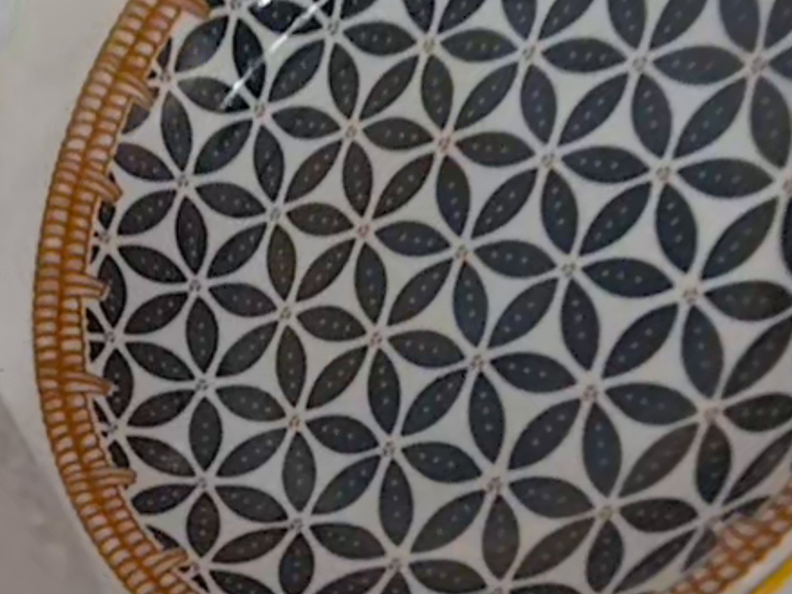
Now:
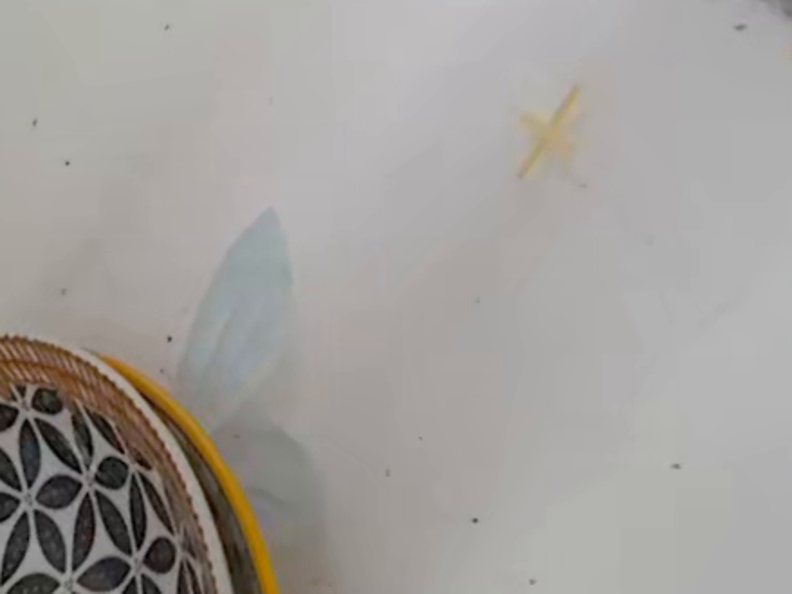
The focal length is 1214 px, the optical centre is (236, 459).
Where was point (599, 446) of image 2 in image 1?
out of view
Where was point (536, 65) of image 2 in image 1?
out of view
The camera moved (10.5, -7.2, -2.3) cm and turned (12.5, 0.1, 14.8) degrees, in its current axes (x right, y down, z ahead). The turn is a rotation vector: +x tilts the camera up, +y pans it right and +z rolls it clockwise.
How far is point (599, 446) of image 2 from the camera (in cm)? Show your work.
Same point in image 1: out of view, so can't triangulate
Estimated depth ≈ 25.0 cm
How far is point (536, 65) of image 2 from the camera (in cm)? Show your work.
Same point in image 1: out of view, so can't triangulate
Estimated depth ≈ 28.4 cm
